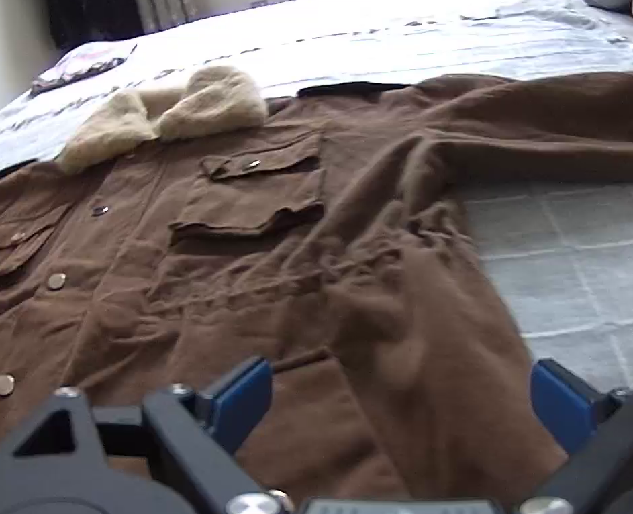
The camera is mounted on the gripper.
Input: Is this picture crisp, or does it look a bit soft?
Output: It looks a bit soft, with fine details slightly smeared.
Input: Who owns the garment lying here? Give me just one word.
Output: Unknown
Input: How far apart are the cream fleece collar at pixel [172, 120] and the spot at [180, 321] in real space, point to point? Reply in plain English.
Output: A string stretched from the cream fleece collar at pixel [172, 120] to the spot at [180, 321] would measure 29.3 centimeters.
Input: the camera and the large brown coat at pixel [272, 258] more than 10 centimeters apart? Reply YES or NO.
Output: YES.
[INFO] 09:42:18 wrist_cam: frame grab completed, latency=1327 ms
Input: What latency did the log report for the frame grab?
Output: The log reported a latency of 1327 ms.
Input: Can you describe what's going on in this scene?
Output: A brown coat with a fluffy cream collar, metal buttons and flap pockets is spread out on a pale, patterned cover. A dark gripper with two blue-tipped fingers reaches in from the bottom of the view. Some other fabric items are visible in the background.
